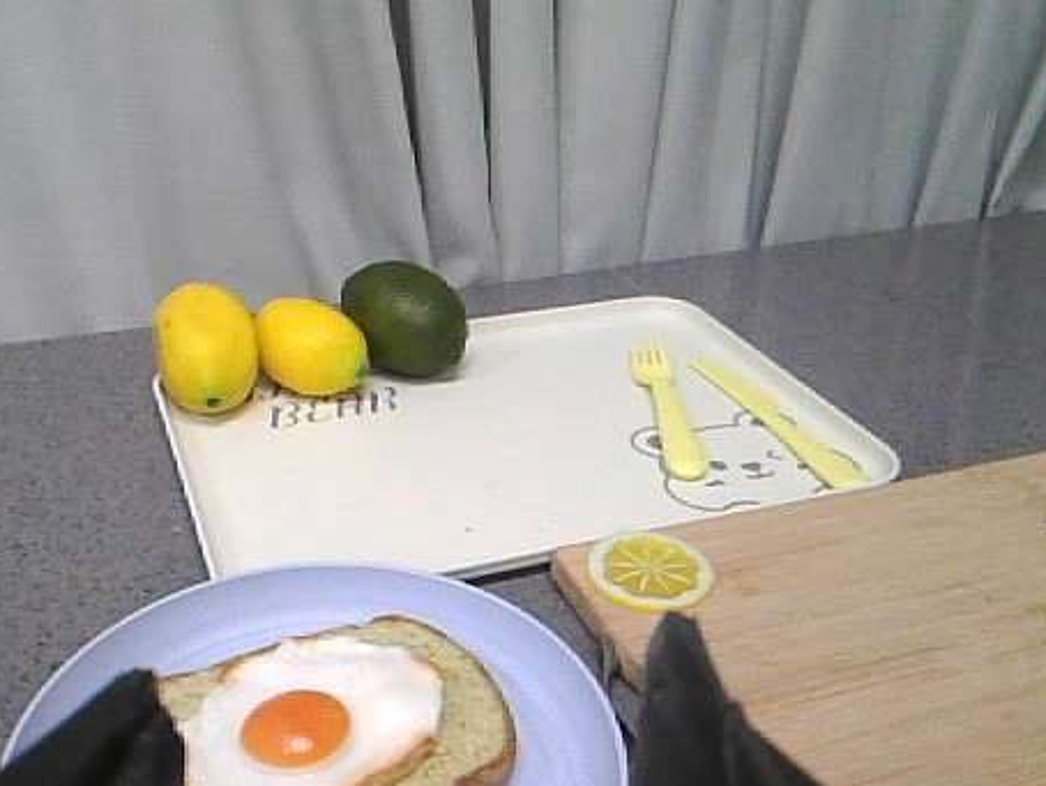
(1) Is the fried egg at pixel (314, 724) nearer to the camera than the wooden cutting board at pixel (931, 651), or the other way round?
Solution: fried egg
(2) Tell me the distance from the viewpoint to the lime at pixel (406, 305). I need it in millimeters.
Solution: 687
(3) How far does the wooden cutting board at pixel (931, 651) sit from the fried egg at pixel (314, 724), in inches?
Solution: 10.4
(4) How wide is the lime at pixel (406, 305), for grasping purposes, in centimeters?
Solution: 6.1
